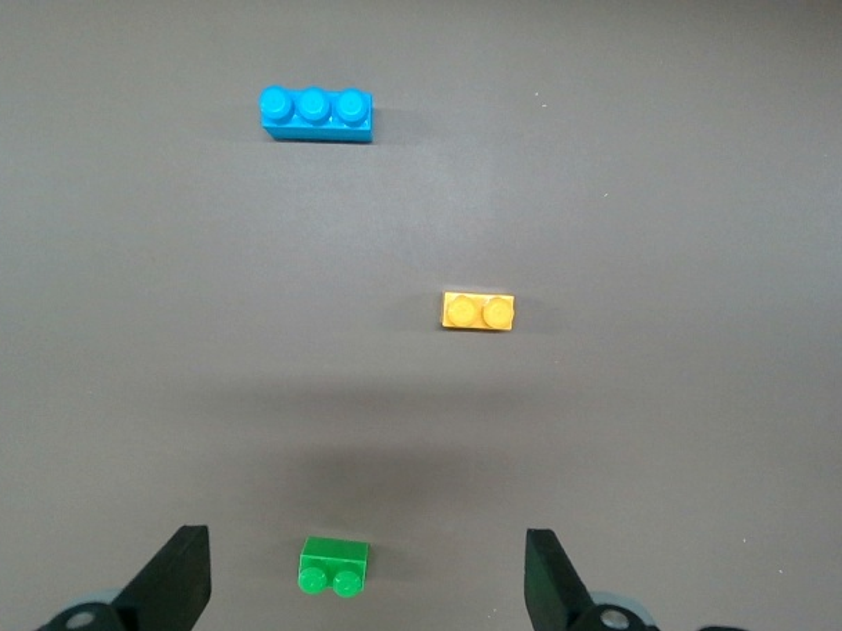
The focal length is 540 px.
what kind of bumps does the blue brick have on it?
it has a row of three round studs.
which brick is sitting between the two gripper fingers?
the green one is between the gripper fingers.
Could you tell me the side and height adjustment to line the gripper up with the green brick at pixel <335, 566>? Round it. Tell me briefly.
5cm to the left and 18cm down, then it's aligned.
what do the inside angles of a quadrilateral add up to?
360 degrees
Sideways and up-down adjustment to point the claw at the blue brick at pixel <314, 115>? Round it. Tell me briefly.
7cm to the left and 22cm up, then it's aligned.
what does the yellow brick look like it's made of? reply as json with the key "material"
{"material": "plastic"}
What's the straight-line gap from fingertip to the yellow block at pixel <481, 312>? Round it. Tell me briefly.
Approximately 33cm.
